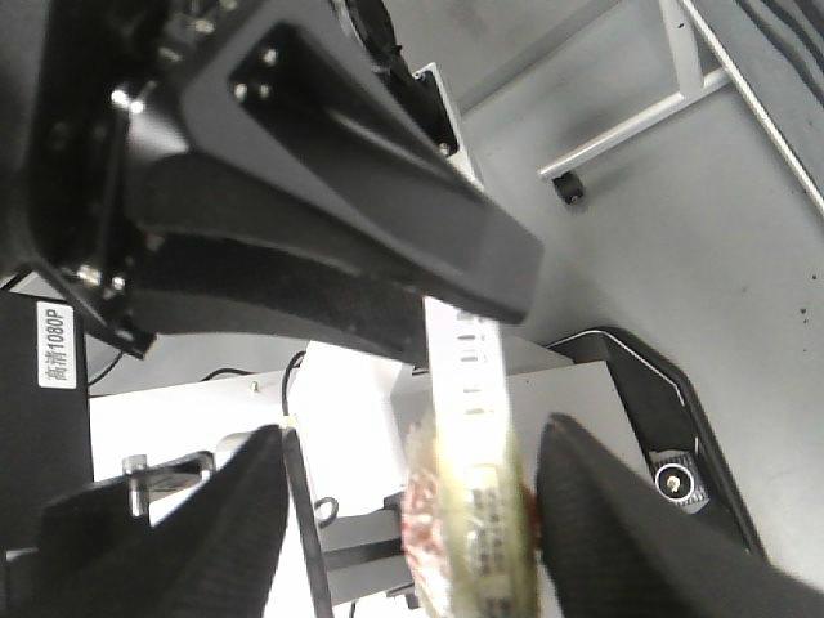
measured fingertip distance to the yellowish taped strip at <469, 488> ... 0.6in
